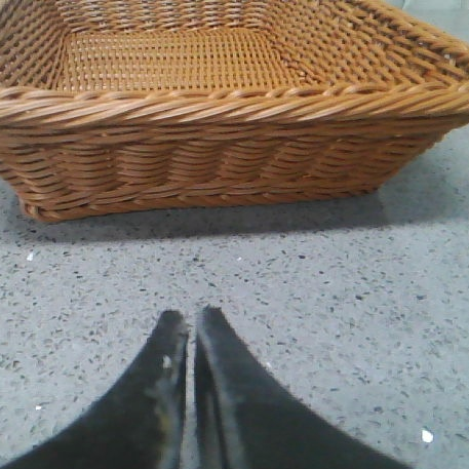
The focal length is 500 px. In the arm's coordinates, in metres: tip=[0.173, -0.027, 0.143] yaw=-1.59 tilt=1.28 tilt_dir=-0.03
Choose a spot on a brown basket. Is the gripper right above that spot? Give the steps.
Brown basket: pixel (105, 107)
Going straight down, the gripper lands at: (180, 463)
Gap right in the image ≈ -0.030 m
Gap up in the image ≈ 0.095 m
Image right, in the arm's axes = (cos(yaw), sin(yaw)) = (cos(-1.59), sin(-1.59)) = (-0.019, -1.000)
Image up, in the arm's axes = (-sin(yaw), cos(yaw)) = (1.000, -0.019)
Move = gap right × image right + gap up × image up = -0.030 × (-0.019, -1.000) + 0.095 × (1.000, -0.019) = (0.096, 0.028) m
New position = tip + move = (0.173, -0.027) + (0.096, 0.028) = (0.269, 0.001) m
Length of the move = √(0.096² + 0.028²) = 0.100 m
Lined up (within 0.02 m)? 0.100 ≥ 0.02, so no
